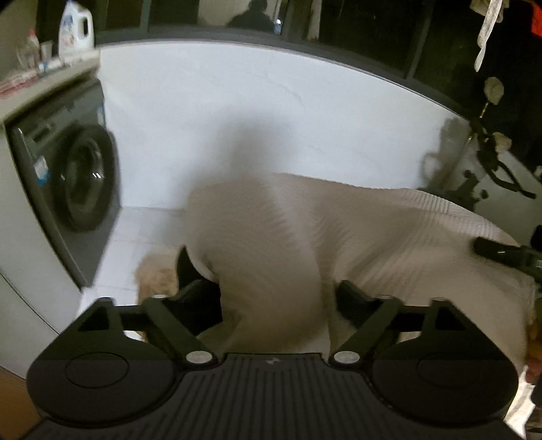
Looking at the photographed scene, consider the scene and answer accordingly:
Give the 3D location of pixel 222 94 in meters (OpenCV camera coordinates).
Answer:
(-0.239, -0.601, 1.058)

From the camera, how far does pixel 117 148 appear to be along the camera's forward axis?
1.116 meters

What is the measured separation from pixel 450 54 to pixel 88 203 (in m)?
2.134

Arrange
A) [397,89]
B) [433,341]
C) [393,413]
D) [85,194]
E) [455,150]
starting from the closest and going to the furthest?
1. [393,413]
2. [433,341]
3. [85,194]
4. [397,89]
5. [455,150]

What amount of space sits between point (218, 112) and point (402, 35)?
3.684 feet

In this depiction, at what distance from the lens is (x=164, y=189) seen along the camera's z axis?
1351mm

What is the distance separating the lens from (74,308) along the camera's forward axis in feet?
2.682

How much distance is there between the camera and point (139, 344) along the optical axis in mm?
60

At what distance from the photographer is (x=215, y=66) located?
96.1 centimetres

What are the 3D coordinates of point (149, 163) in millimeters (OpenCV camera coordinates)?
(-666, -320, 1221)

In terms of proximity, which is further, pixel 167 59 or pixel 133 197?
pixel 133 197

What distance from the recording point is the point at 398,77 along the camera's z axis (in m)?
1.140

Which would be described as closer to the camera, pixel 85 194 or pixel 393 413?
pixel 393 413

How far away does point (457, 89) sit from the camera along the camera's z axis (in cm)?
117.5

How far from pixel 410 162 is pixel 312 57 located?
93.2 centimetres

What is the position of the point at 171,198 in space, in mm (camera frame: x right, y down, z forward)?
(-600, -147, 1405)

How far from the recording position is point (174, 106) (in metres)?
1.047

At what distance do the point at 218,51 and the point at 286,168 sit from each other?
737 millimetres

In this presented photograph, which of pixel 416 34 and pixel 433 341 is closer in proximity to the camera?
pixel 433 341

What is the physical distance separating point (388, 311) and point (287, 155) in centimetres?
132.1

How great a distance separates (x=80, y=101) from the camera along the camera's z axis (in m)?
0.705

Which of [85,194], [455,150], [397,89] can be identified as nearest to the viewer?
[85,194]

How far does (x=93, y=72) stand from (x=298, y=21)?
1.012 m
